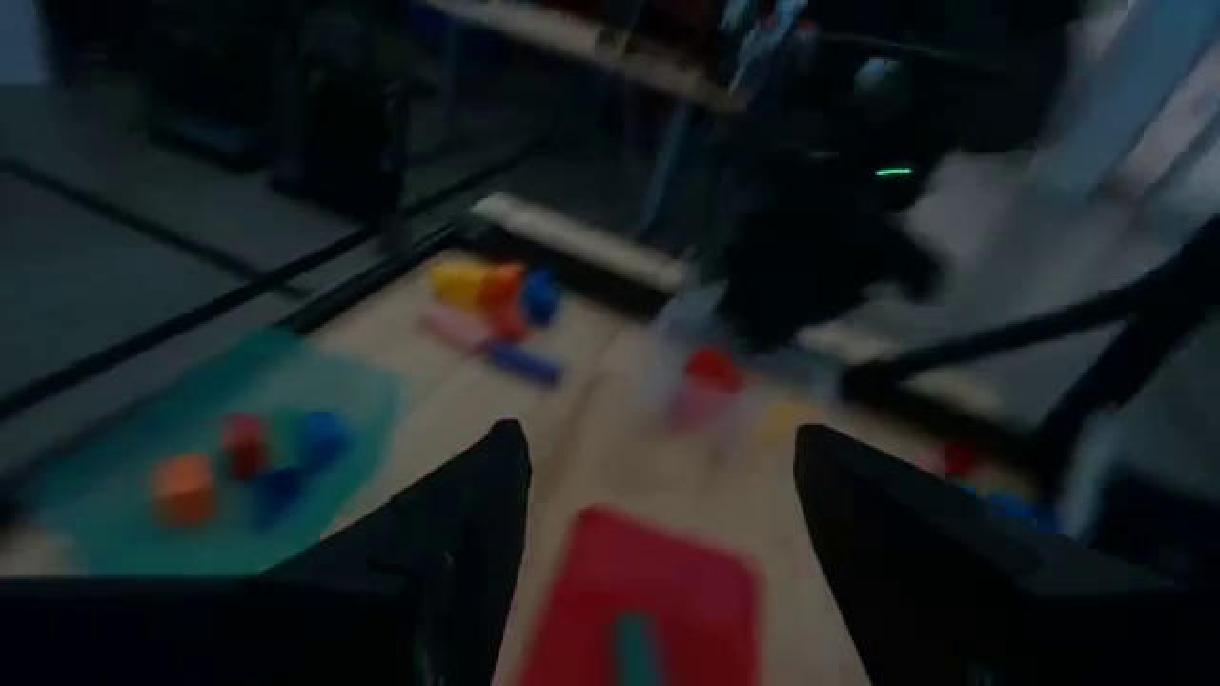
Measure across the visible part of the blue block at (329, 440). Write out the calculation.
Physical size ≈ 3.3 cm
Edge pixels: (300, 440), (349, 440)
Size in pixels = 349 − 300 = 49 px
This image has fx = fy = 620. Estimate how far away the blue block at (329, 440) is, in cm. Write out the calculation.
Depth = focal length × physical size ÷ size in pixels = 620 × 3.3 ÷ 49 = 41.8 cm
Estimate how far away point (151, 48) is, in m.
2.473
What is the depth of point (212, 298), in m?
1.902
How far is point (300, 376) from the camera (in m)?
0.469
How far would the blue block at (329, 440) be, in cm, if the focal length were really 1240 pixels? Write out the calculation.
Depth = focal length × physical size ÷ size in pixels = 1240 × 3.3 ÷ 49 = 83.5 cm
